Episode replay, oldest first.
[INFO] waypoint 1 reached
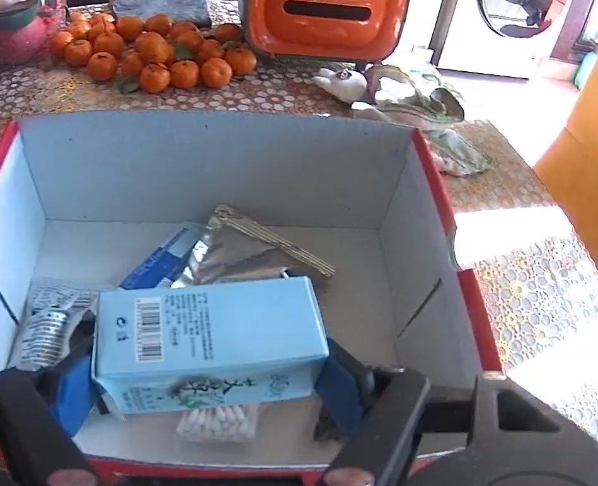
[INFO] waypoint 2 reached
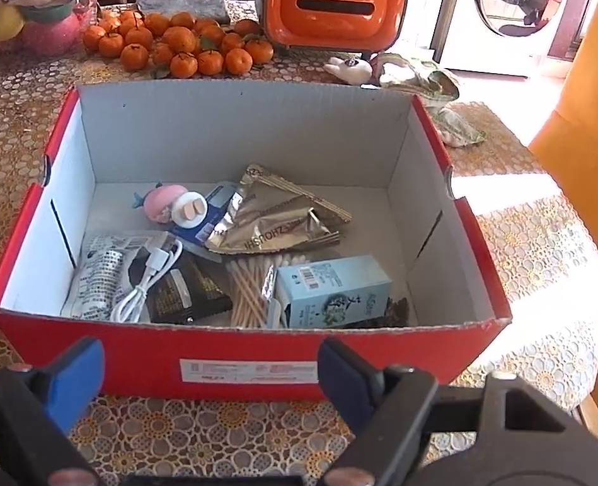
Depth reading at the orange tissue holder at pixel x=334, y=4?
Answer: 543 mm.
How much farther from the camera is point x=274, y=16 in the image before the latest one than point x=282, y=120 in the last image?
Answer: 107 mm.
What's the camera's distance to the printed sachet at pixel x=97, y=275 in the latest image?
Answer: 317 mm.
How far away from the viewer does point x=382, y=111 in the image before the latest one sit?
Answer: 450 mm.
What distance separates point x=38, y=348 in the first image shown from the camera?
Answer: 258 mm.
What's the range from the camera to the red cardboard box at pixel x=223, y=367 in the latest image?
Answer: 246 mm.
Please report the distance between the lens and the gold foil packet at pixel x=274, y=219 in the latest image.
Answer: 346 mm.
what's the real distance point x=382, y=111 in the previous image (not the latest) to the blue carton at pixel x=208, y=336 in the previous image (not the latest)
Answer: 377 mm.
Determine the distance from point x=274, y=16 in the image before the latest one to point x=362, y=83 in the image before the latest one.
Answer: 123 mm.
